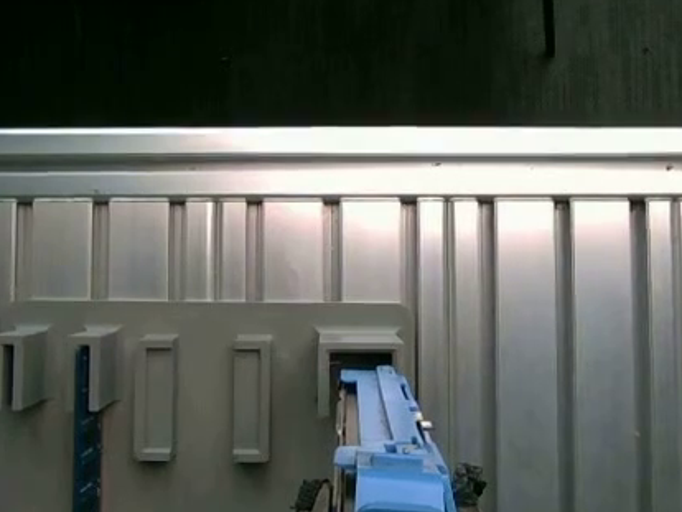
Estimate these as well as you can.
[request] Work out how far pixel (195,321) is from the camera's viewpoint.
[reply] 320 millimeters
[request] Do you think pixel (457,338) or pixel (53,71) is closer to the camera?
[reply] Pixel (457,338)
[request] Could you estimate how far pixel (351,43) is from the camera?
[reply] 1112 millimeters
